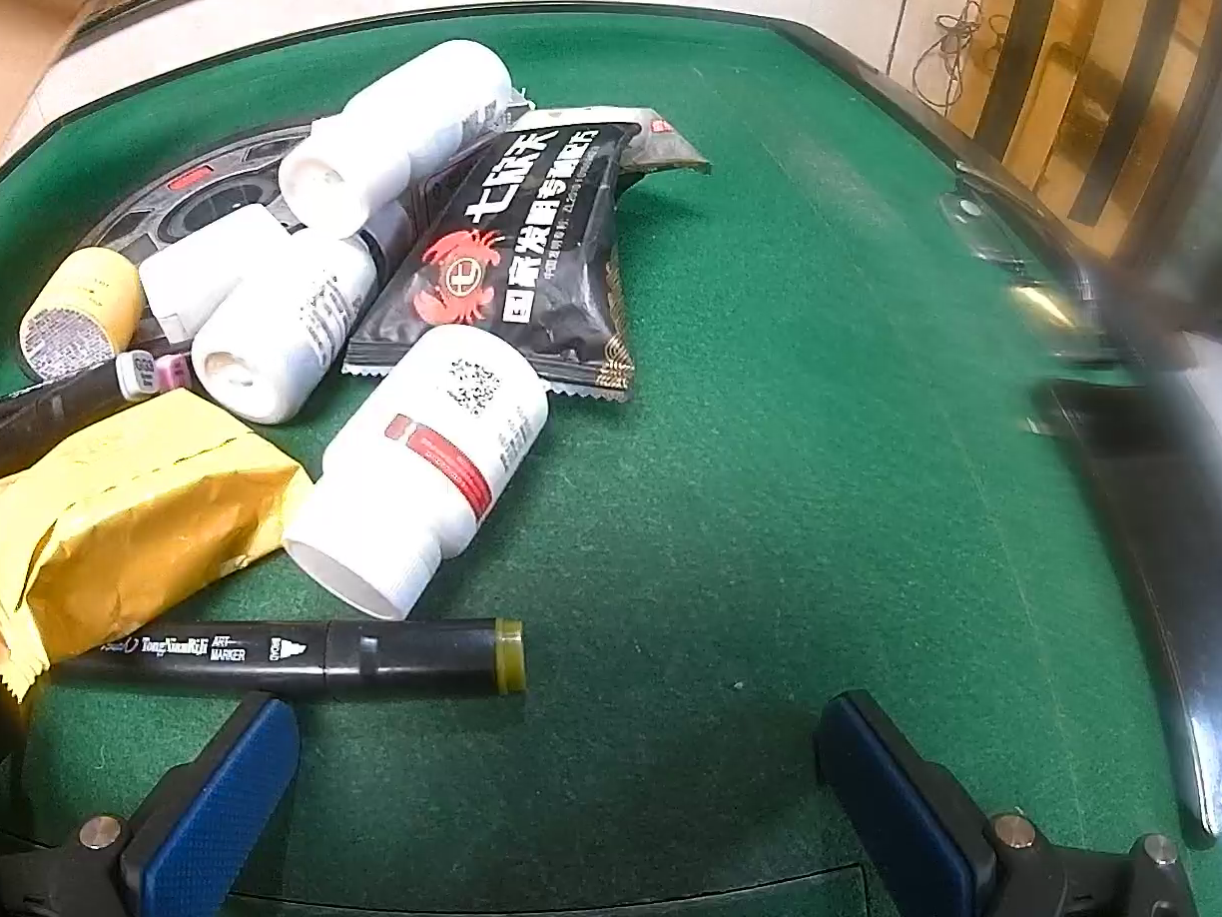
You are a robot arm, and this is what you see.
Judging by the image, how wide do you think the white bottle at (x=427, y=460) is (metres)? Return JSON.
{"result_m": 0.034}
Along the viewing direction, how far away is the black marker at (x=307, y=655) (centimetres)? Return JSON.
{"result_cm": 11.3}
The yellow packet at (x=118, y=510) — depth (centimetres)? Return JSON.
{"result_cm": 10.0}
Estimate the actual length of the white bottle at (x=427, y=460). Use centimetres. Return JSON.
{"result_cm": 6.4}
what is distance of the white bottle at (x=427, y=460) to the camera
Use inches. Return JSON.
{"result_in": 4.6}
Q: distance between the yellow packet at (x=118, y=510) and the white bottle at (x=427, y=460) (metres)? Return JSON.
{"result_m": 0.065}
